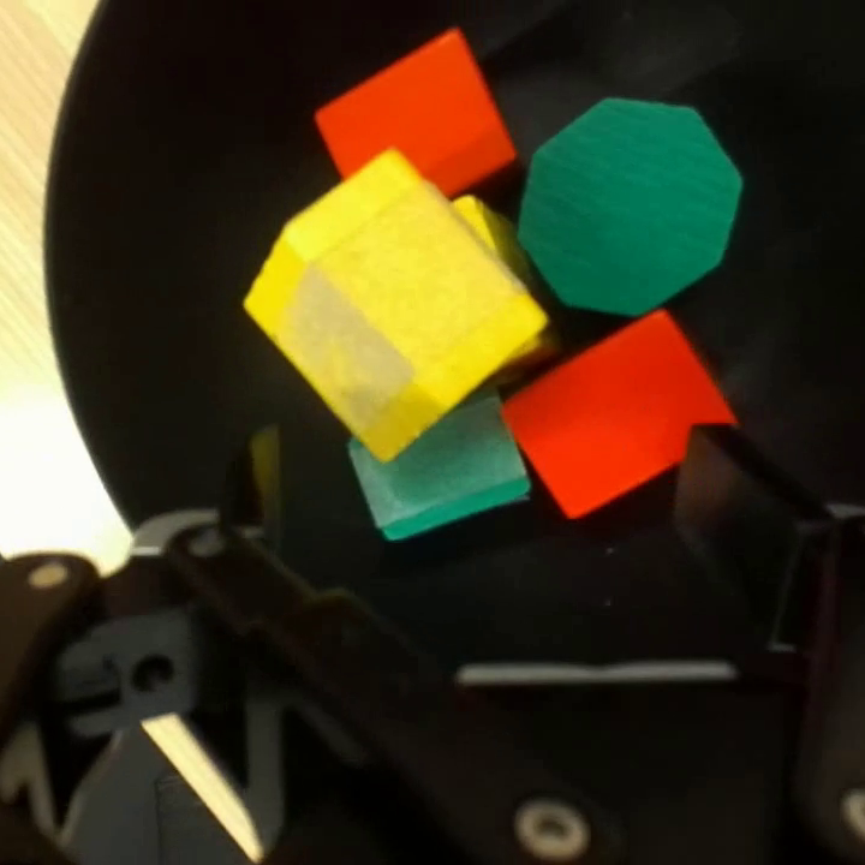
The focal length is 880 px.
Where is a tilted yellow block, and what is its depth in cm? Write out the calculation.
Location: (401, 305)
Endpoints: (318, 199), (471, 393)
Size in the image = √((471 − 318)² + (393 − 199)²) = 247 px
True size ≈ 4.2 cm
Distance from the camera = focal length × true size ÷ size in the image = 880 × 4.2 ÷ 247 = 15.0 cm
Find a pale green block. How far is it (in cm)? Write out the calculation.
Location: (445, 470)
Endpoints: (364, 496), (514, 441)
Size in the image = √((514 − 364)² + (496 − 441)²) = 160 px
True size ≈ 3.2 cm
Distance from the camera = focal length × true size ÷ size in the image = 880 × 3.2 ÷ 160 = 17.6 cm
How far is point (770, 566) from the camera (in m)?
0.135
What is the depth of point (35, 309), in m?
0.253
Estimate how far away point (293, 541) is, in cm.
20.0
